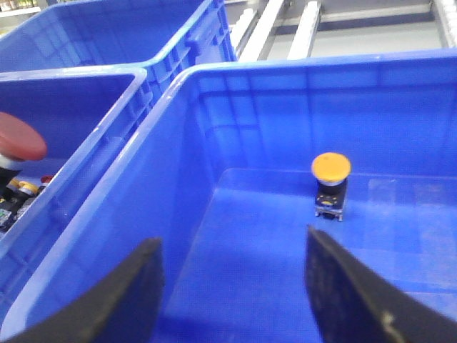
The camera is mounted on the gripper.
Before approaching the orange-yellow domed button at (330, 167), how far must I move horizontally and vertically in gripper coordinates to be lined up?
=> 0.102 m to the right, 0.054 m down
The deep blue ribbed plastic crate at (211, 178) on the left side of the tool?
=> Yes
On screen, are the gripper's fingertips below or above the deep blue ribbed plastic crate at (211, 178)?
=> Below
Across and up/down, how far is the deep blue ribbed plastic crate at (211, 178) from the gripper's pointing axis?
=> 0.021 m to the left, 0.105 m down
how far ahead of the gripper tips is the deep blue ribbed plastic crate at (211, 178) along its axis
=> ~0.319 m
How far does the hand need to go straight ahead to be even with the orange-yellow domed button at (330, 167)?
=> ~0.224 m
